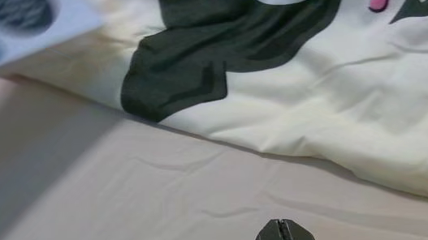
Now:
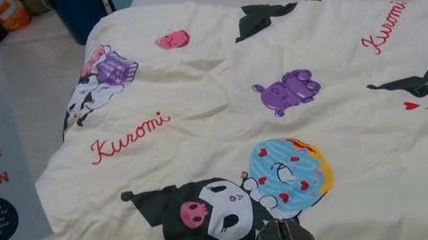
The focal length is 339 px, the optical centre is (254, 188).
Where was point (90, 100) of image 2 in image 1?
out of view
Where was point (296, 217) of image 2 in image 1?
out of view
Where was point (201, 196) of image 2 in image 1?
out of view
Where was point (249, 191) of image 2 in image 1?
out of view
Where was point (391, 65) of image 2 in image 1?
out of view
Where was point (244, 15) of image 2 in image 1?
out of view
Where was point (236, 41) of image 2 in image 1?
out of view
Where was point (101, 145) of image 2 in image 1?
out of view
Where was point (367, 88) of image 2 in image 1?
out of view
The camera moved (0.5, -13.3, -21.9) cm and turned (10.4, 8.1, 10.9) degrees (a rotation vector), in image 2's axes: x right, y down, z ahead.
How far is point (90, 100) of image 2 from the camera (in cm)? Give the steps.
Same point in image 1: out of view, so can't triangulate
Depth ~ 62.5 cm
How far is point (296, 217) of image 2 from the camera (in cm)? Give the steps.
Same point in image 1: out of view, so can't triangulate
Depth ~ 42.0 cm
